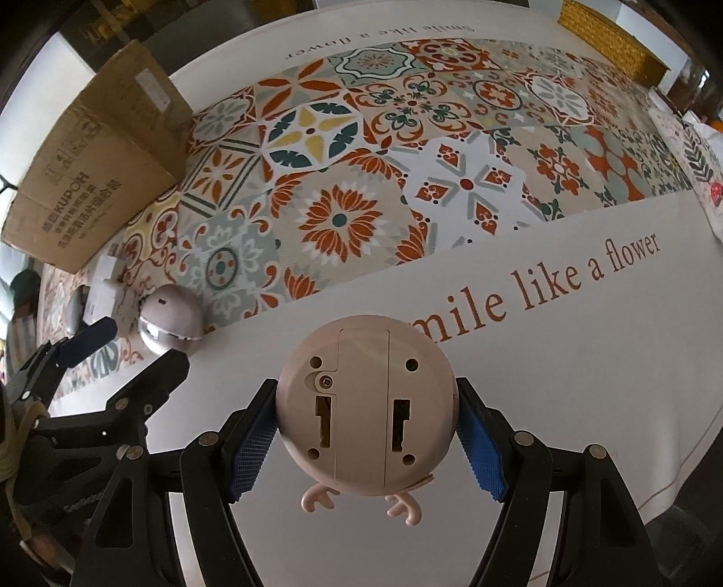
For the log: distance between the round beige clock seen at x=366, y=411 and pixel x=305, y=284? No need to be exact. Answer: ~0.10 meters
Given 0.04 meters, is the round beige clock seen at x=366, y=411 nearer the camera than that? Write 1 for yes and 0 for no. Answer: 0
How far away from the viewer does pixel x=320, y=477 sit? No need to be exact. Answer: 0.08 meters or so.
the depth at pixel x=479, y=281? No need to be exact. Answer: About 0.16 meters.
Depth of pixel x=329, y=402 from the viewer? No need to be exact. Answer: It's 0.09 meters away.
